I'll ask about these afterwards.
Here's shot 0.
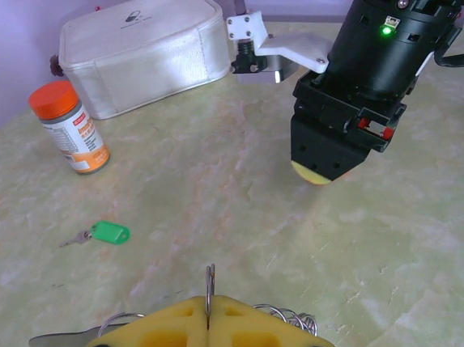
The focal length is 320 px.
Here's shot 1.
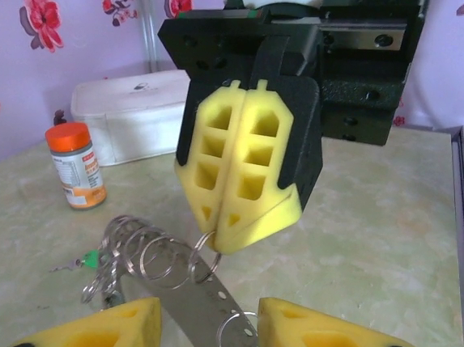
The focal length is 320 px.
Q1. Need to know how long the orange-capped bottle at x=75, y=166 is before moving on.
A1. About 11.6 centimetres, I think.

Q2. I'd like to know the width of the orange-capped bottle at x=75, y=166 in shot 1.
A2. I'd put it at 5.0 centimetres.

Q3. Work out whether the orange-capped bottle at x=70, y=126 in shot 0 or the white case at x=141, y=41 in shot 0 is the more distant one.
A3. That's the white case.

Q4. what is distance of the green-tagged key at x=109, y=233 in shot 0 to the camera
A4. 33.6 centimetres, roughly.

